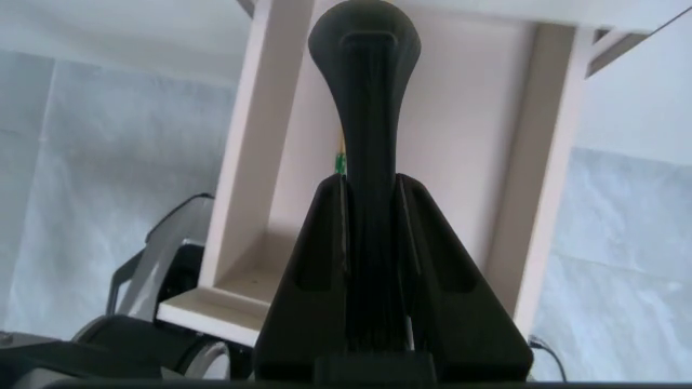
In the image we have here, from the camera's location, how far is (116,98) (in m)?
0.971

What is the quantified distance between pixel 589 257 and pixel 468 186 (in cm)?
49.8

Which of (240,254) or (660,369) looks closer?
(240,254)

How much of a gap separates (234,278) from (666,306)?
35.27 inches

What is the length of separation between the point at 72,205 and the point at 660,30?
128.5cm

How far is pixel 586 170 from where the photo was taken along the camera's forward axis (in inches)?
30.01

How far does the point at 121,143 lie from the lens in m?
0.983

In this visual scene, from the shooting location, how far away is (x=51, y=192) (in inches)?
40.45

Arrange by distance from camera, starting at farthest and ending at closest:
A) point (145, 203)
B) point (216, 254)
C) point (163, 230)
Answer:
point (145, 203)
point (163, 230)
point (216, 254)

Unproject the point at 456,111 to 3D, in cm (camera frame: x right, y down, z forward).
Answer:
(15.6, -11.3, 48.6)

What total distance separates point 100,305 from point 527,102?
1.182m

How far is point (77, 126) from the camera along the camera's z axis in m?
1.002

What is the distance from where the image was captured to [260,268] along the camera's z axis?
517 mm

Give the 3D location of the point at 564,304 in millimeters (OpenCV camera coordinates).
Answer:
(496, 249, 783)

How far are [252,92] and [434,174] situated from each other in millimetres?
264

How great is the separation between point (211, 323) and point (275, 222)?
0.193 m

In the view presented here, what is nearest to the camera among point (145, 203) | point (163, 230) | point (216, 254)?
point (216, 254)

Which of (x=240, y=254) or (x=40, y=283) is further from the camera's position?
(x=40, y=283)

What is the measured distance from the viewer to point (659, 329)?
2.470ft

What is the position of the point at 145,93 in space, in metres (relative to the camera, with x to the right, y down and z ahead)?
(-0.539, -0.272, 0.951)

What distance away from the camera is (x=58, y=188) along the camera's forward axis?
1.024m

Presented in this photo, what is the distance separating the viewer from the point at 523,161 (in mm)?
412

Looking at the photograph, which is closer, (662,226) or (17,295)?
(662,226)
